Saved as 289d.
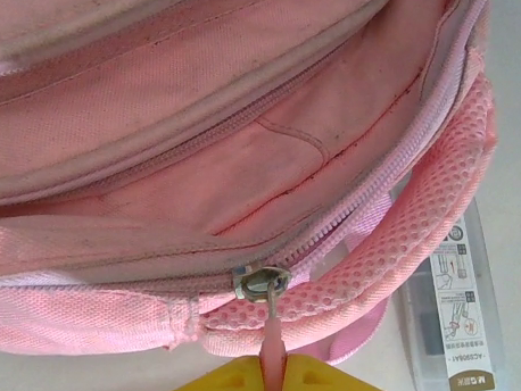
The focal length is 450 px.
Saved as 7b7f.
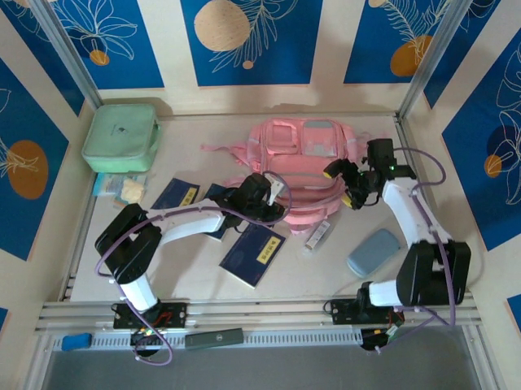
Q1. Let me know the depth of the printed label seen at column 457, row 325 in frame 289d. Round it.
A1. 19 centimetres

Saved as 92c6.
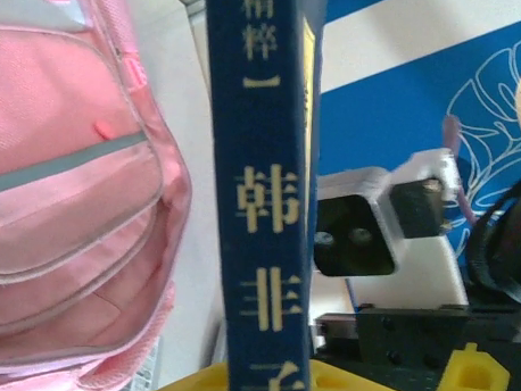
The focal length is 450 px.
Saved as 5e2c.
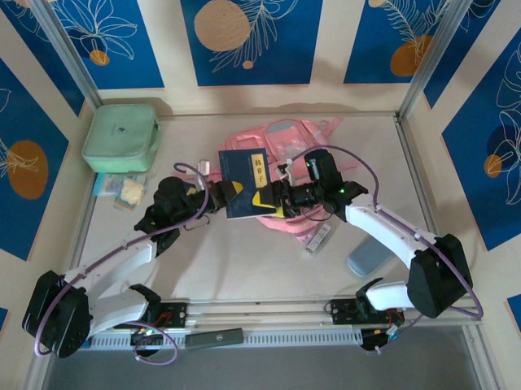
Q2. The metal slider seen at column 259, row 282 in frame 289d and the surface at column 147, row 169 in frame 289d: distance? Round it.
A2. 6 centimetres

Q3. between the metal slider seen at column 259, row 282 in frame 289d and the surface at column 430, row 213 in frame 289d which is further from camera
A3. the surface at column 430, row 213 in frame 289d

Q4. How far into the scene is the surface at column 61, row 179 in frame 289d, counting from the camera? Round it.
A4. 13 centimetres

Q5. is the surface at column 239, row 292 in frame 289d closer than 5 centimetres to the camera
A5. no

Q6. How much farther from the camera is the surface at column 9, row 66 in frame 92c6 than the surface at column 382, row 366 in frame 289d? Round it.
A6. 8 centimetres

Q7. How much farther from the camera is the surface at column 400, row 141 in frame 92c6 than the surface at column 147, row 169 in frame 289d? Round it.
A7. 58 centimetres

